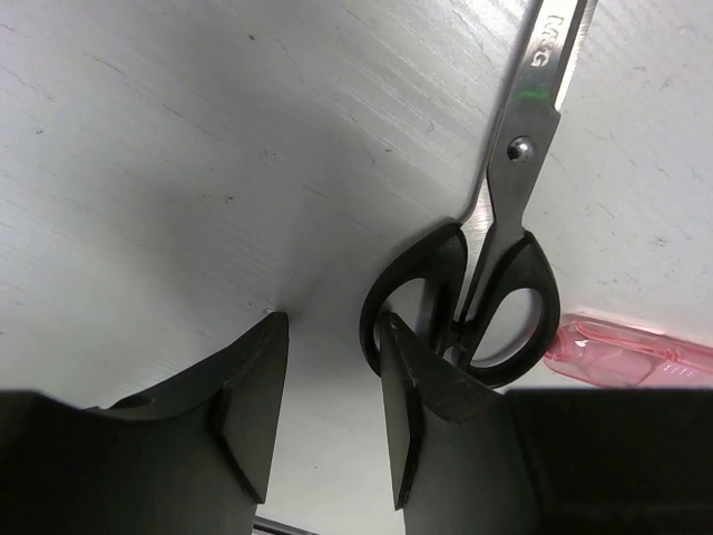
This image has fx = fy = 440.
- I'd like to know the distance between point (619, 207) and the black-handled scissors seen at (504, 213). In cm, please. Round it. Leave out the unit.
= 3
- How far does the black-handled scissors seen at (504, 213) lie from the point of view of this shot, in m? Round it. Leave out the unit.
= 0.12
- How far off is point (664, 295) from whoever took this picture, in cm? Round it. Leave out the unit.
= 14
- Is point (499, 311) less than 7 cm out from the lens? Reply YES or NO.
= NO
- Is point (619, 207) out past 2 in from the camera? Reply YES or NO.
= YES
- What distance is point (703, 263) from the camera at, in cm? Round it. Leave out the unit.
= 13
